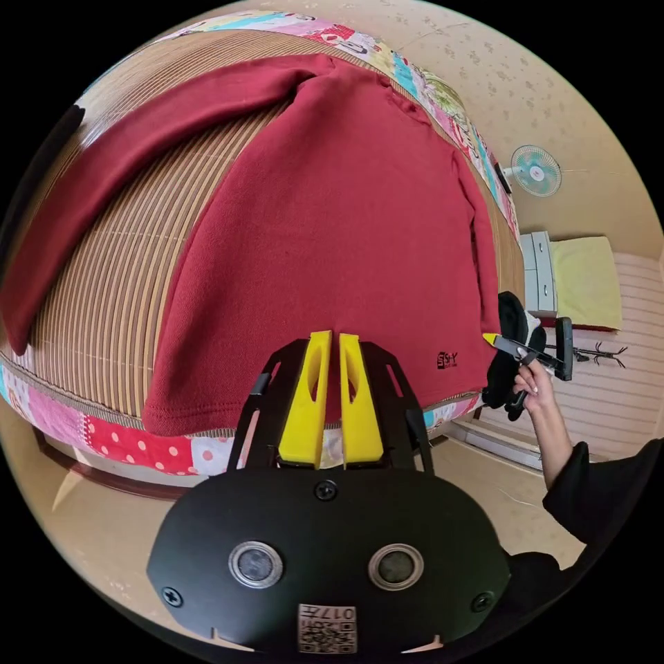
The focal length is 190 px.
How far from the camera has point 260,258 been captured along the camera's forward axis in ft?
0.475

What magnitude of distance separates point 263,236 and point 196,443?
0.187 meters

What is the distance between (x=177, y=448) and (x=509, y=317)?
2.557 feet

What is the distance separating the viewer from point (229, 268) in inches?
5.15

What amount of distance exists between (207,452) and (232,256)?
0.167m

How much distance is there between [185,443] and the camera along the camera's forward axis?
12.3 cm

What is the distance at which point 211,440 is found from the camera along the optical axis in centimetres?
13.6

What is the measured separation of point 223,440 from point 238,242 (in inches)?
6.47

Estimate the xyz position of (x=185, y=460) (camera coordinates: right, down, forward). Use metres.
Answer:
(-0.133, 0.107, 0.121)

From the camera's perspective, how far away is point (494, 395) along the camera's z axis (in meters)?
0.468

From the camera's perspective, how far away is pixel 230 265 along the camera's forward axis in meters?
0.131

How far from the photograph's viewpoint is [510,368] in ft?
1.486

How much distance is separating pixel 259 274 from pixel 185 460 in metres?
0.176

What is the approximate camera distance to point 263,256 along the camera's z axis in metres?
0.146

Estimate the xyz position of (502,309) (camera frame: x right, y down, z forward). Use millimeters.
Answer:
(521, -93, 473)

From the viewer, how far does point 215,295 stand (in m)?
0.126

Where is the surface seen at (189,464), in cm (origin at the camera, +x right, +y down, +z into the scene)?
(-13.1, 11.2, 12.3)

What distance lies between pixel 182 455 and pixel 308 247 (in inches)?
8.60
